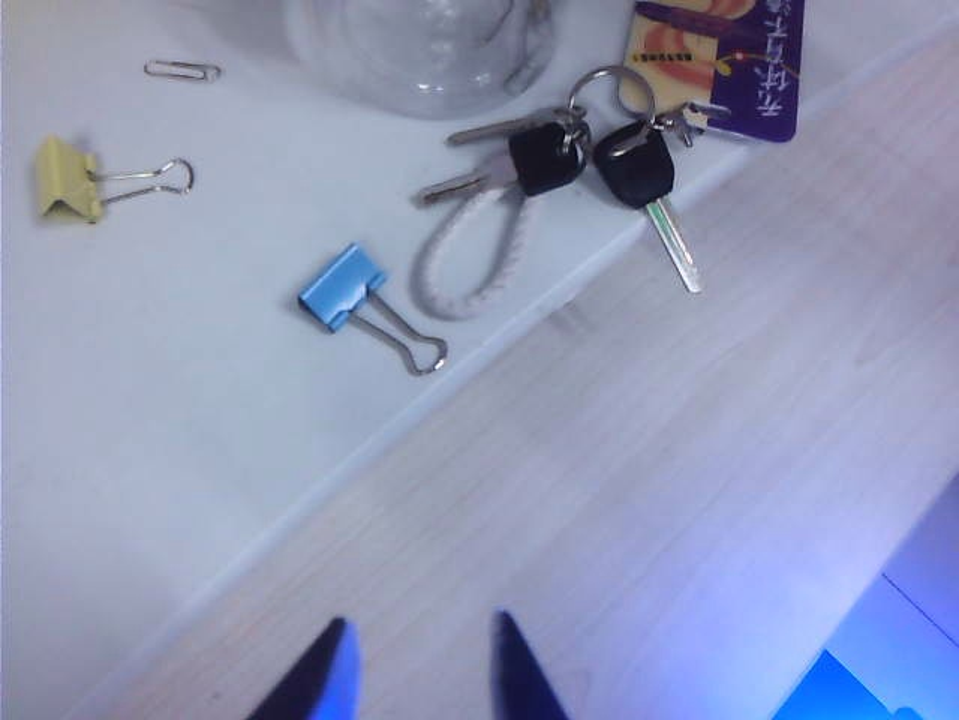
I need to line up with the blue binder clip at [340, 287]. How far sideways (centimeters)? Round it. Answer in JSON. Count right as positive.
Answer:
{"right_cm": -4}
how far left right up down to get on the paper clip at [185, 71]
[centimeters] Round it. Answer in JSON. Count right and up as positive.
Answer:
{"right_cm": -10, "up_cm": 5}
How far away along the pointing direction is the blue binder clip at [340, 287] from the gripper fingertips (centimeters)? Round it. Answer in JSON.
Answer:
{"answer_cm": 13}
